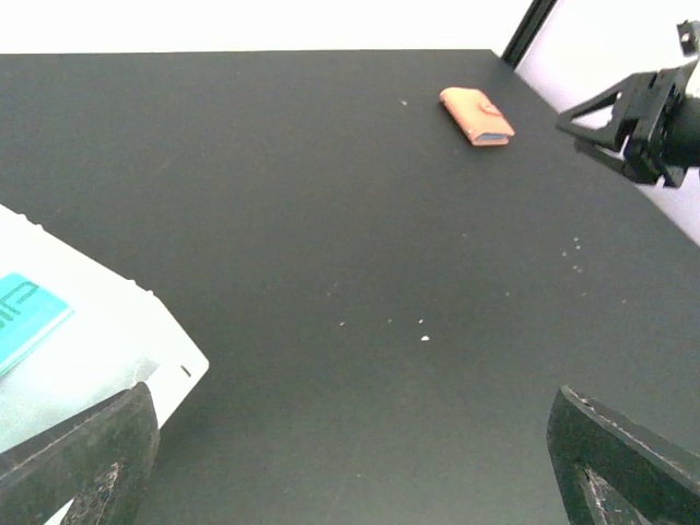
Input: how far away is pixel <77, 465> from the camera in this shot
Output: 2.7 in
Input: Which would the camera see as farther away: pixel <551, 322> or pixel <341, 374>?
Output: Pixel <551, 322>
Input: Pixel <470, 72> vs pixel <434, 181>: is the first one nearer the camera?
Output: No
